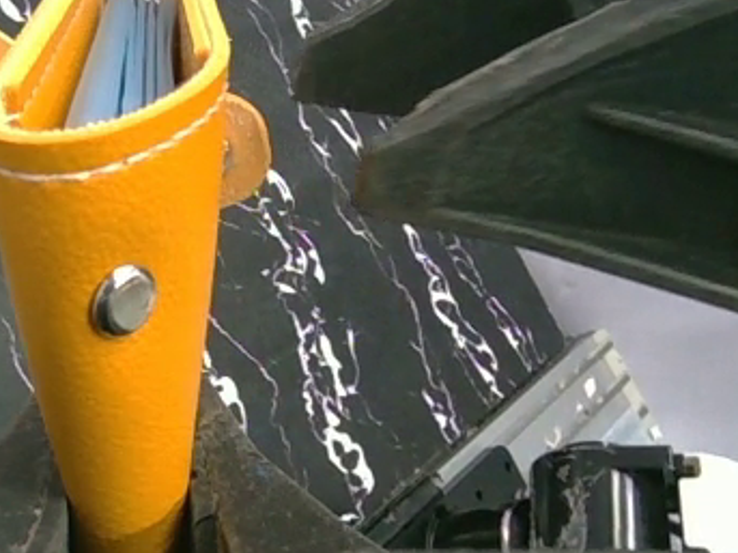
how far past the spot at pixel (x=711, y=216) is the spot at pixel (x=360, y=270), depth-wise
Don't use digits. -> Seventeen inches.
Tell me if the spot at pixel (x=461, y=523) is nearer to the camera than 45 inches. -> Yes.
Could you estimate how far the spot at pixel (x=558, y=334) is from the camera? Don't use digits. -> Thirty inches.
How far is the spot at pixel (x=558, y=334) away from the spot at pixel (x=711, y=341)? Don't use digits. -> Four inches.
In the actual world, the spot at pixel (x=491, y=459) is how far from the spot at pixel (x=461, y=523)? Don't use digits. -> Four inches.
